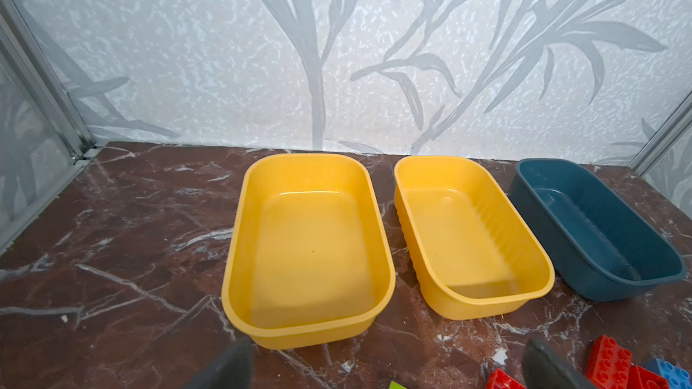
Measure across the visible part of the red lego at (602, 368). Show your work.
Physical size: about 4.4 cm
Edge pixels: (587, 366), (628, 372)
Apparent size = sqrt((628 - 587)^2 + (372 - 366)^2) = 41 px
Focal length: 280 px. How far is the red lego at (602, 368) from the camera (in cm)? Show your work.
Depth = focal length * physical size / apparent size = 280 * 4.4 / 41 = 30.0 cm
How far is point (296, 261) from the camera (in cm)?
34.9
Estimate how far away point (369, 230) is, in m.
0.366
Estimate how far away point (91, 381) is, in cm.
24.1
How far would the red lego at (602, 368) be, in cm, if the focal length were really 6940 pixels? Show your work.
Depth = focal length * physical size / apparent size = 6940 * 4.4 / 41 = 744.8 cm
